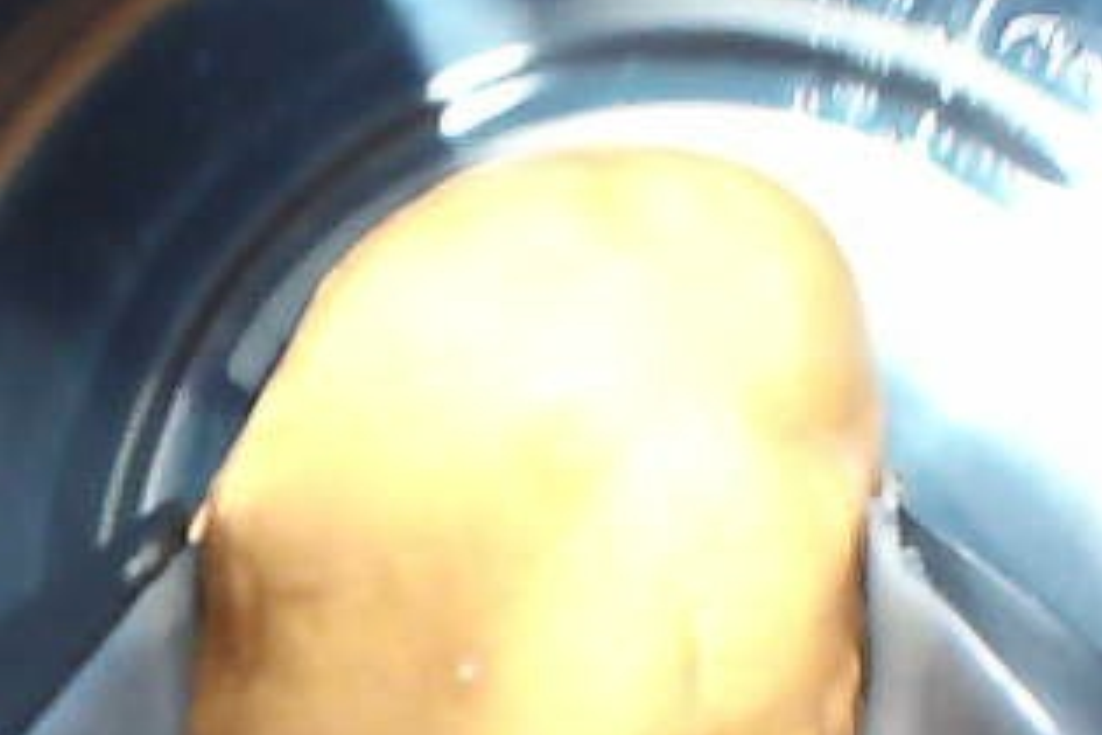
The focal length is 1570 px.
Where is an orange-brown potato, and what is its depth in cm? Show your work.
Location: (554, 526)
Opposite edges: (206, 582), (860, 676)
Size in the image = sqrt((860 - 206)^2 + (676 - 582)^2) = 661 px
Real size ≈ 5.5 cm
Depth = focal length * real size / size in the image = 1570 * 5.5 / 661 = 13.1 cm
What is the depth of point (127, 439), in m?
0.19
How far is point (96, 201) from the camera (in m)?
0.18
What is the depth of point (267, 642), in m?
0.13
